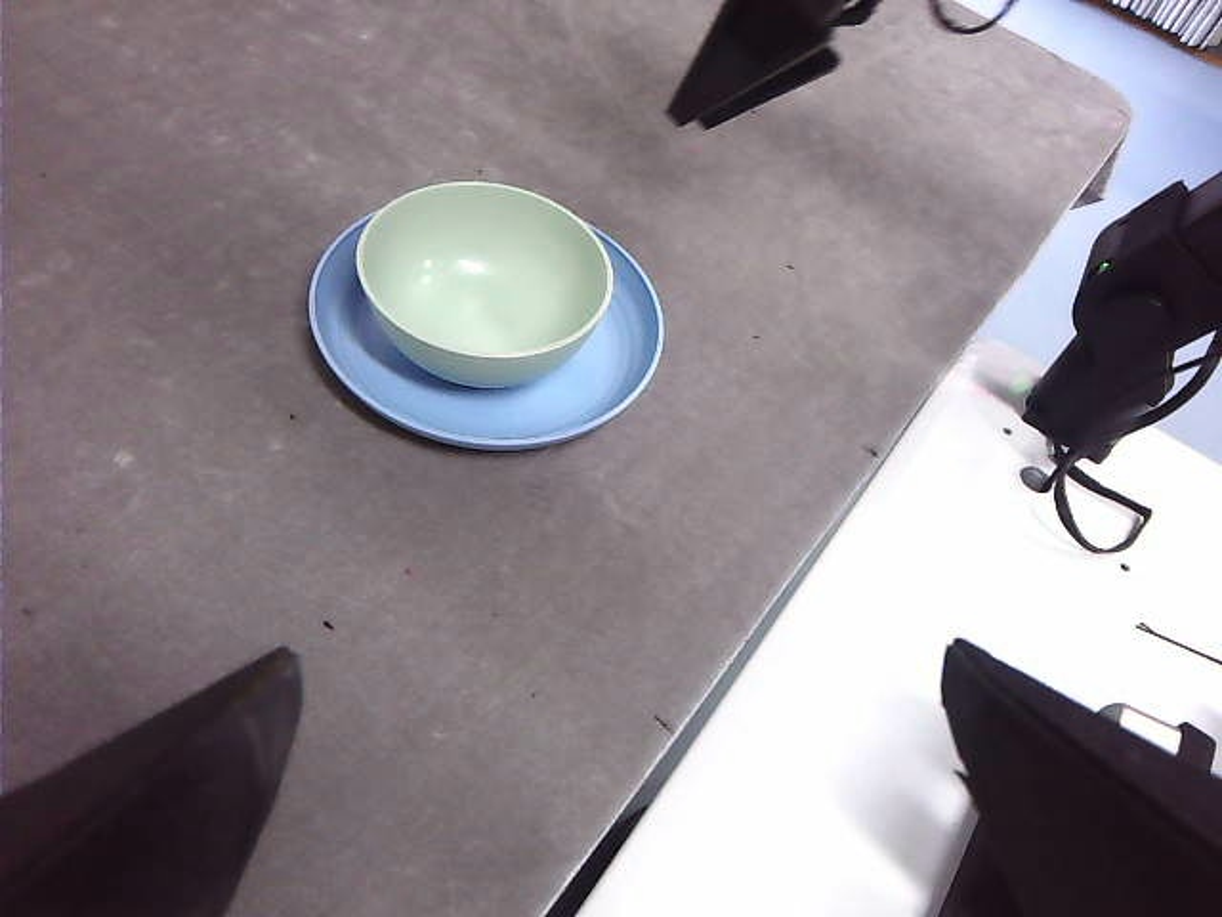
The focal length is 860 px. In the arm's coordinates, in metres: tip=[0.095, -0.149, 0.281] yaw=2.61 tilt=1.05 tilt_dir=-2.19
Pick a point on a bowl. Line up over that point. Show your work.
Bowl: pixel (482, 277)
Spot straight below the gripper: below the image
Offset right in the image ≈ -0.055 m
Offset up in the image ≈ 0.362 m
Image right, in the arm's axes = (cos(yaw), sin(yaw)) = (cos(2.61), sin(2.61)) = (-0.862, 0.507)
Image up, in the arm's axes = (-sin(yaw), cos(yaw)) = (-0.507, -0.862)
Move = offset right × image right + offset up × image up = -0.055 × (-0.862, 0.507) + 0.362 × (-0.507, -0.862) = (-0.136, -0.340) m
Goal = tip + move = (0.095, -0.149) + (-0.136, -0.340) = (-0.041, -0.489) m
Length of the move = √((-0.136)² + (-0.340)²) = 0.366 m
Lined up before the move (within 0.02 m)? 0.366 ≥ 0.02, so no
